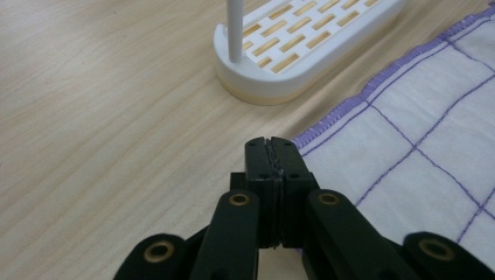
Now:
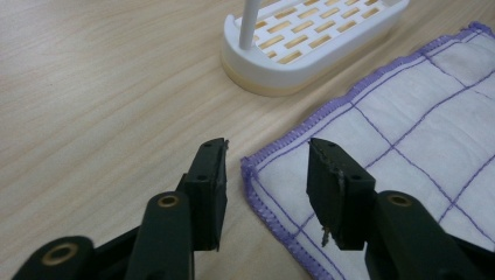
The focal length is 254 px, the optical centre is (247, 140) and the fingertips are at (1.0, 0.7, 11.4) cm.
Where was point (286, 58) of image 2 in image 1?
[282, 63]
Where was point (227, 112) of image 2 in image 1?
[224, 126]
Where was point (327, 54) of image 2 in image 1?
[326, 54]
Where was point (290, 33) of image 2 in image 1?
[285, 34]
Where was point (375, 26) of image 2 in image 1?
[381, 14]
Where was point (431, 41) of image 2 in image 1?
[454, 24]
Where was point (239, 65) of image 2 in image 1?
[232, 78]
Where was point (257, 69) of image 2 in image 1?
[249, 82]
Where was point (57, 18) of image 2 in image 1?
[56, 43]
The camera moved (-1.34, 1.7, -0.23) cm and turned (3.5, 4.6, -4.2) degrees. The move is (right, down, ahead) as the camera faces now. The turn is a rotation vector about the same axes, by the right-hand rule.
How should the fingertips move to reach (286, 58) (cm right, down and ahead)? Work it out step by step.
Match in image 1: (282, 63)
Lens distortion: small
Corrected for the turn = (282, 63) rotated by (-3.5, -4.6, 4.2) degrees = (266, 82)
Disparity in y = 82 - 58 = 24 px
Pixels from centre = 82 - 140 = -58 px
Depth = (focal length * move down - pixels from centre * move ahead) / disparity = (254 * 1.7 - (-58) * (-0.23)) / 24 = (431.8 - 13.34) / 24 = 418.46 / 24 = 17.4 cm
Right of the camera = (x - centre x) * depth / focal length = (286 - 247) * 17.4 / 254 = 2.7 cm
Down from the camera = (y - centre y) * depth / focal length = (58 - 140) * 17.4 / 254 = -5.6 cm
Offset = (right, down, depth) - fingertips = (2.7, -5.6, 17.4) - (1.0, 0.7, 11.4) = (1.7, -6.3, 6.0) cm
If I closed now, would that point be between the fingertips? no
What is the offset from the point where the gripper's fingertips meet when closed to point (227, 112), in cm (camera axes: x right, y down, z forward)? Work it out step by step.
Match in image 1: (224, 126)
Lens distortion: small
Corrected for the turn = (224, 126) rotated by (-3.5, -4.6, 4.2) degrees = (204, 139)
Disparity in y = 139 - 112 = 27 px
Pixels from centre = 139 - 140 = -1 px
Depth = (focal length * move down - pixels from centre * move ahead) / disparity = (254 * 1.7 - (-1) * (-0.23)) / 27 = (431.8 - 0.23) / 27 = 431.57 / 27 = 16.0 cm
Right of the camera = (x - centre x) * depth / focal length = (227 - 247) * 16.0 / 254 = -1.3 cm
Down from the camera = (y - centre y) * depth / focal length = (112 - 140) * 16.0 / 254 = -1.8 cm
Offset = (right, down, depth) - fingertips = (-1.3, -1.8, 16.0) - (1.0, 0.7, 11.4) = (-2.3, -2.5, 4.6) cm
If I closed now, would that point be between the fingertips? no
